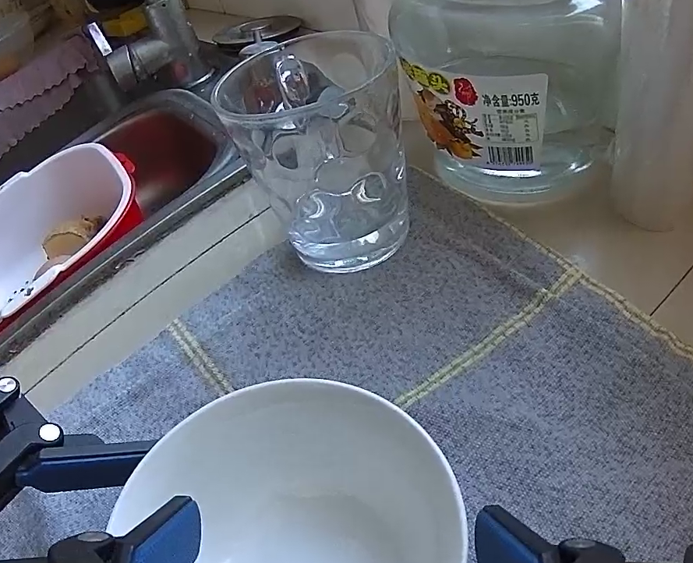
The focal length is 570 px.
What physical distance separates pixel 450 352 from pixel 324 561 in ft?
0.365

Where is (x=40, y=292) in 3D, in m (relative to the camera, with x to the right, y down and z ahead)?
(-0.196, 0.001, 0.335)

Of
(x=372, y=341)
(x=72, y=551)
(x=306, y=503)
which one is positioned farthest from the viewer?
(x=372, y=341)

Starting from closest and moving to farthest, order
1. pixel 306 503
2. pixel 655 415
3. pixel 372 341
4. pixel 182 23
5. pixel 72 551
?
pixel 72 551 < pixel 306 503 < pixel 655 415 < pixel 372 341 < pixel 182 23

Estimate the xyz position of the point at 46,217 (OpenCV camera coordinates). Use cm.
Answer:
(-27.3, -6.8, 48.0)

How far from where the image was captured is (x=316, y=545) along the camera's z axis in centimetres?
14.8

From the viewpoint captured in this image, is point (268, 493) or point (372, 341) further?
point (372, 341)

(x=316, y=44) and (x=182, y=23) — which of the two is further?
(x=182, y=23)

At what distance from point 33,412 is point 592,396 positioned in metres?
0.205

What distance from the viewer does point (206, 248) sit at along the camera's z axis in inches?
12.63

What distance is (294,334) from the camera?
0.258m

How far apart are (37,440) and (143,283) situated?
6.37 inches

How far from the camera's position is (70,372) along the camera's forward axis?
0.921ft

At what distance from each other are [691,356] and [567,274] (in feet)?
0.220

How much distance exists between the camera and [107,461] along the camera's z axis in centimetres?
16.4

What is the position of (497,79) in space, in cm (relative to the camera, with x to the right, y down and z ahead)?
(6.5, -9.0, 23.6)

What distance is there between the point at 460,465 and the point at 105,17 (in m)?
0.808

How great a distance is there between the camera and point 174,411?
245 mm

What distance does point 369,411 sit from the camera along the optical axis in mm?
149

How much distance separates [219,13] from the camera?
640 mm

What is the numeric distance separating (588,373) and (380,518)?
0.113m

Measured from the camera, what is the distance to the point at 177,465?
0.497ft

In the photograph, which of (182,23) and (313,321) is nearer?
(313,321)
